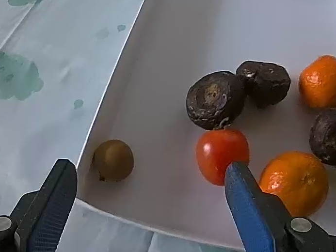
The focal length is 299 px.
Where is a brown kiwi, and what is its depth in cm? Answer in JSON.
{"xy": [113, 158], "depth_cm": 16.9}
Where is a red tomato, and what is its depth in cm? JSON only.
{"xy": [221, 154], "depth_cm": 15.9}
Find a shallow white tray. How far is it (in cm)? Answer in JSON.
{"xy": [245, 12], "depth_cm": 26.2}
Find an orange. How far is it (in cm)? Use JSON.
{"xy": [294, 182], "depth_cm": 14.2}
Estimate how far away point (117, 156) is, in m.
0.17
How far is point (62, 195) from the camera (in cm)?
9.7
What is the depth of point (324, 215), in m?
0.16
